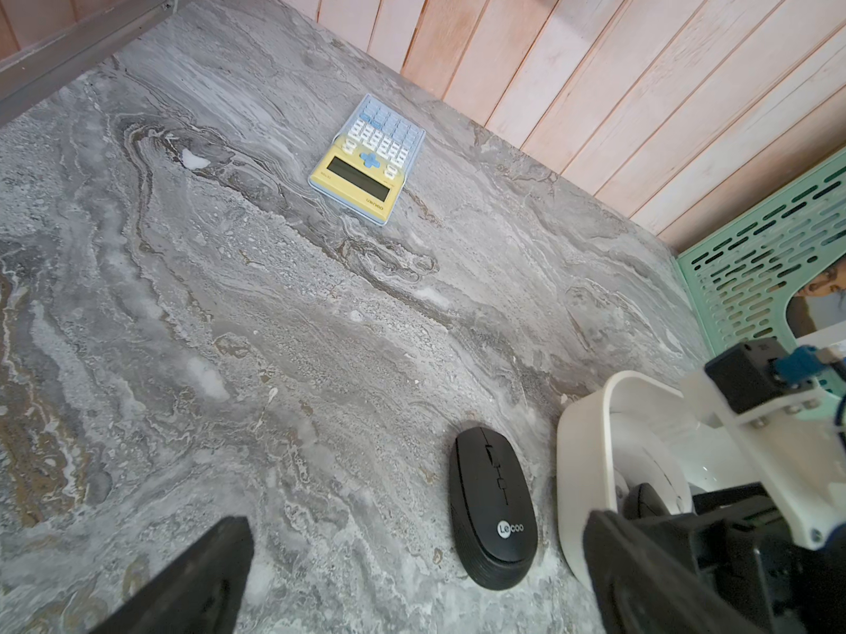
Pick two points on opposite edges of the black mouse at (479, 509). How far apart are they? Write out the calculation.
True span ≈ 5.7 cm
Opposite edges: (451, 514), (531, 501)
Span in the image = √((531 − 451)² + (514 − 501)²) = 81 px
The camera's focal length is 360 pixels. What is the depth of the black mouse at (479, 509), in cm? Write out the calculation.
Depth = focal length × true span / span in the image = 360 × 5.7 / 81 = 25.3 cm
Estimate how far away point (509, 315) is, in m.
0.363
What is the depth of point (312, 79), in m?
0.404
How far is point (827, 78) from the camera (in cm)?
42.5
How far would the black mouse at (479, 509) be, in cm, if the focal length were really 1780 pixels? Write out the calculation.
Depth = focal length × true span / span in the image = 1780 × 5.7 / 81 = 125.3 cm
